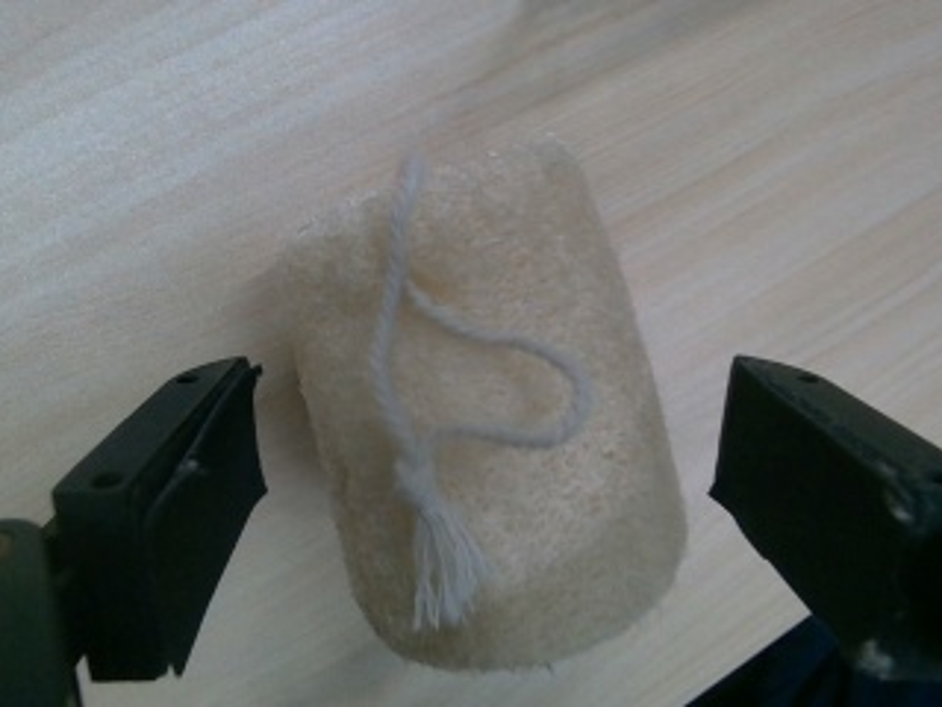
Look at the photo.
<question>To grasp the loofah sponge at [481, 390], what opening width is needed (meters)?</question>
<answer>Around 0.054 m across.</answer>
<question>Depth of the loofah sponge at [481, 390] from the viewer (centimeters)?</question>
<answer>9.3 cm, roughly.</answer>
